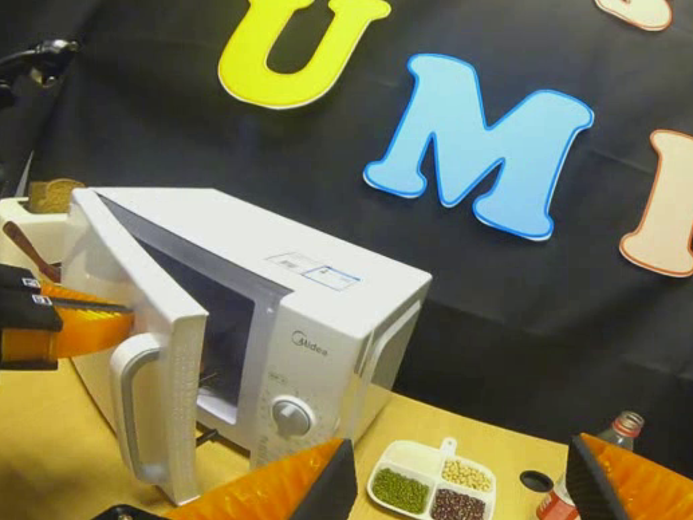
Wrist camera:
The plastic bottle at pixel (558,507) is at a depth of 351 millimeters.
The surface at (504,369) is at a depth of 679 millimeters.
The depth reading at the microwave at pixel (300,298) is 347 millimeters.
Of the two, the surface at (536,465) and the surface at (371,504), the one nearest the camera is the surface at (371,504).
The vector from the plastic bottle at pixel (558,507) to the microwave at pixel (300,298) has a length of 368 millimeters.
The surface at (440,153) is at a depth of 694 millimeters.
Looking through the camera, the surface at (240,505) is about 97 millimeters away.
